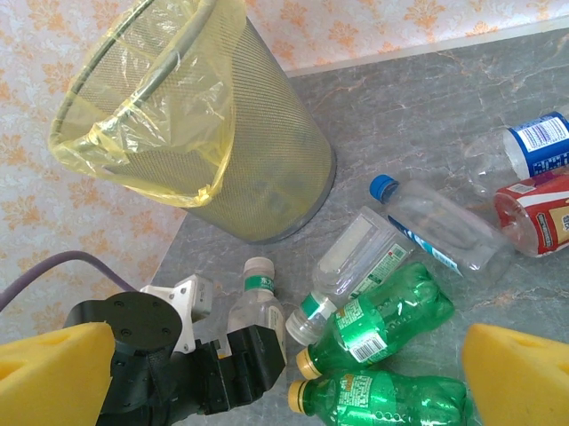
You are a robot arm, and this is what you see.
<question>If this photo were mirrored left-to-right, would the blue-labelled bottle at (x=538, y=142) appear on the right or left of the green bottles at (x=382, y=324)?
A) right B) left</question>
<answer>B)</answer>
<question>An arrow drawn on the photo from the blue-labelled bottle at (x=538, y=142) to the green bottles at (x=382, y=324) points which way horizontally, left or right?
A) right B) left</question>
<answer>B)</answer>
<question>Because of the red-labelled bottle at (x=542, y=209), which side of the frame is the safe lane, right or left?
A) left B) right</question>
<answer>A)</answer>
